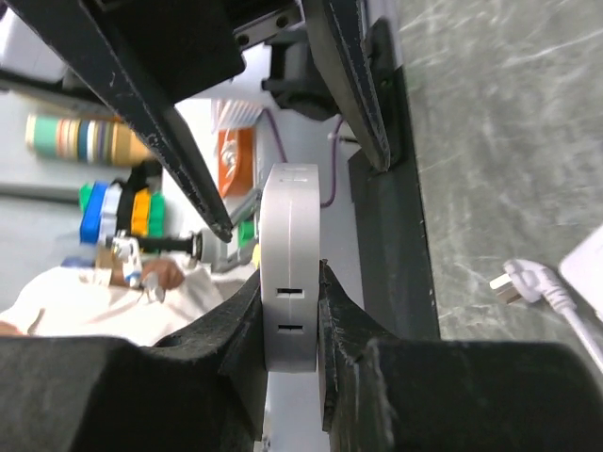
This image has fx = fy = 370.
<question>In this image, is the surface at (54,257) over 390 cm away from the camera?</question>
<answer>no</answer>
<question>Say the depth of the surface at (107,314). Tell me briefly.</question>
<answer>103.8 cm, roughly.</answer>
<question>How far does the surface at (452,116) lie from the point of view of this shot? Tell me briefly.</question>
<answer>Roughly 36.5 cm.</answer>
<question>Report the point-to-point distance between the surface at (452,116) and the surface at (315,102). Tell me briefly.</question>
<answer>Approximately 14.0 cm.</answer>
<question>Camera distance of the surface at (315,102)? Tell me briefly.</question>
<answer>Roughly 39.1 cm.</answer>
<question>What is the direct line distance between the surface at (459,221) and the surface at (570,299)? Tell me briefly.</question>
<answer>11.9 cm or so.</answer>
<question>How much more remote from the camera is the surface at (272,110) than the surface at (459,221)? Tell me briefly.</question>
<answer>The surface at (272,110) is farther by 51.0 cm.</answer>
